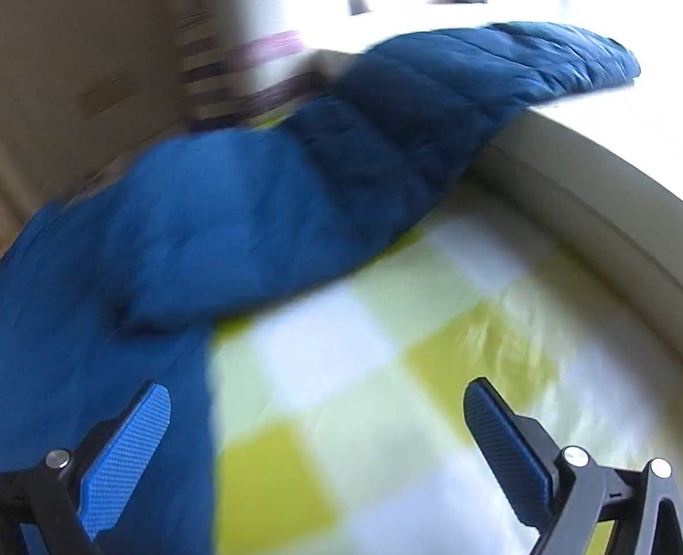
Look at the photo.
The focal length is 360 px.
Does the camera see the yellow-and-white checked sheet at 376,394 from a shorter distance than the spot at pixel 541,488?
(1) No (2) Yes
(1) No
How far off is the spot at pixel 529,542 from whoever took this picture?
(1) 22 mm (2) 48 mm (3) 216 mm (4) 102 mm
(4) 102 mm
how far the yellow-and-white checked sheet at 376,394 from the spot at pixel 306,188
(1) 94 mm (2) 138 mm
(2) 138 mm
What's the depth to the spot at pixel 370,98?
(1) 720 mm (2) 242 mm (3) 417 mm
(2) 242 mm
